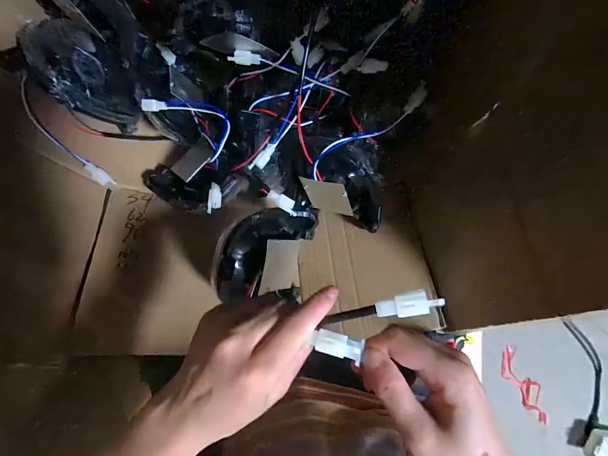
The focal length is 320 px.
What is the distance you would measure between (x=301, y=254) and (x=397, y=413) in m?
0.302

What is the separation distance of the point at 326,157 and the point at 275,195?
7.9cm

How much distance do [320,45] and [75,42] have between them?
0.292m

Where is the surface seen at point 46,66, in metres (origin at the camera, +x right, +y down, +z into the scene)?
(-0.281, -0.176, 0.352)

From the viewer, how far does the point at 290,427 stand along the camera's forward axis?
297mm

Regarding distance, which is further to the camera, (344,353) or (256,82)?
(256,82)

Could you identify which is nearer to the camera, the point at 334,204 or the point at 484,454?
the point at 484,454

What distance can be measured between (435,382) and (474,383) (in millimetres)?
19

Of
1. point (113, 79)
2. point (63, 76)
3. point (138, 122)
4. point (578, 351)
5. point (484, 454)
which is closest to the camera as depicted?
point (484, 454)

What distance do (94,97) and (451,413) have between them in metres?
0.484

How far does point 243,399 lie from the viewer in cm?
17.4

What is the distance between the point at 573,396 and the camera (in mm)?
822

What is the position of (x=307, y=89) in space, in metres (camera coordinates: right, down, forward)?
(0.004, -0.156, 0.365)

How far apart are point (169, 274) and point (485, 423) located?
0.345 meters

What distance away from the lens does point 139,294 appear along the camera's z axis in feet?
1.201

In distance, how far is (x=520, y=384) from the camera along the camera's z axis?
0.805 metres

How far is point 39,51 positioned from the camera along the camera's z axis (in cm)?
35.2

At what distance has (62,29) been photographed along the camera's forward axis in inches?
14.88

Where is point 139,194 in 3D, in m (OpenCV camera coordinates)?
(-0.221, -0.044, 0.435)

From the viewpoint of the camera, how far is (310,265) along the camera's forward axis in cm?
45.0

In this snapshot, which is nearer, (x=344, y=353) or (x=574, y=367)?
(x=344, y=353)

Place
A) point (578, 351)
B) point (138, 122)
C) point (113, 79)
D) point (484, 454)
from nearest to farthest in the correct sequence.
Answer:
point (484, 454) → point (113, 79) → point (138, 122) → point (578, 351)

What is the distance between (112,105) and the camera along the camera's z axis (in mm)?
424
